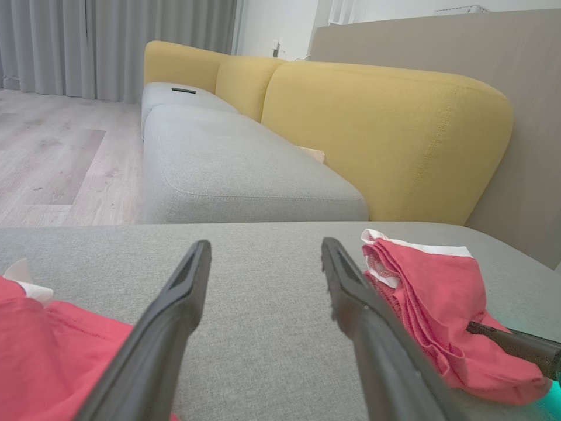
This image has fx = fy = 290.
(1) Tell me which of the grey sofa seat at 241,170 and the point at 370,99 sits nearer to the lens.
Solution: the grey sofa seat at 241,170
(2) Give me the direct distance from the point at 169,113 to the grey sofa seat at 241,170. Answer in cm. No need to be exact.
Solution: roughly 68cm
(3) Work out which of the point at 59,23 and the point at 169,113 is closer to the camera.
Solution: the point at 169,113
(4) How far would I have to move to get from the point at 462,36 to the point at 10,337 in a straight line, in cm? No need to be exact.
Solution: roughly 127cm
